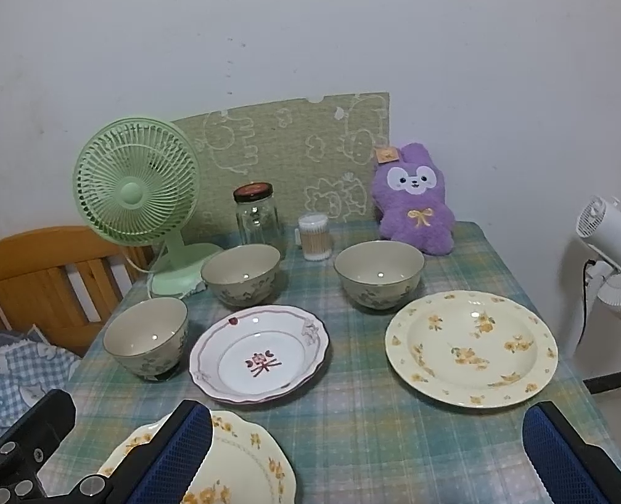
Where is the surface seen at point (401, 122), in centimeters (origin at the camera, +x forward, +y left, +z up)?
(69.7, -16.8, 25.6)

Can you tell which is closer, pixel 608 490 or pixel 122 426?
pixel 608 490

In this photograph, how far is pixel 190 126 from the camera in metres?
0.721

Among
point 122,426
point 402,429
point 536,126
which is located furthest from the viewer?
point 536,126

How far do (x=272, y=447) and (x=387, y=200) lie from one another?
0.476m

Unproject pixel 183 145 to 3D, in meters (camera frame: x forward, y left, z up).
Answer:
(0.541, 0.195, 0.164)

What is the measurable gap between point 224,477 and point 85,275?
2.497 feet

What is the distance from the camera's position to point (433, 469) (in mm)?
296

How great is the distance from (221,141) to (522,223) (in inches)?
26.56

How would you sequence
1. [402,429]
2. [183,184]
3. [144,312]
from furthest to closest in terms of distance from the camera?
[183,184]
[144,312]
[402,429]

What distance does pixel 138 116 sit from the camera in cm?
49.9

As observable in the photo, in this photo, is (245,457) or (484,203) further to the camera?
(484,203)

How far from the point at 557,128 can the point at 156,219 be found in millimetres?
793

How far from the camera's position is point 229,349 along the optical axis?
19.19 inches

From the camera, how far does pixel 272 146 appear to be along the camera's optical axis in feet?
2.415

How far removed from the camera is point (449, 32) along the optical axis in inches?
23.71

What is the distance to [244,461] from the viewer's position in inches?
12.67

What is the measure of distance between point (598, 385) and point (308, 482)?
1.284 meters

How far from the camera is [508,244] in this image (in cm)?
79.3

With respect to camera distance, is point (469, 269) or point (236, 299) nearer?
point (236, 299)

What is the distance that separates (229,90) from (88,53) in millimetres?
352

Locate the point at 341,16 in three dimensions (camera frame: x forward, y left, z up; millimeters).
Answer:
(610, -41, 440)

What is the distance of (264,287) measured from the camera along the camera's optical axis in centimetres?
54.8
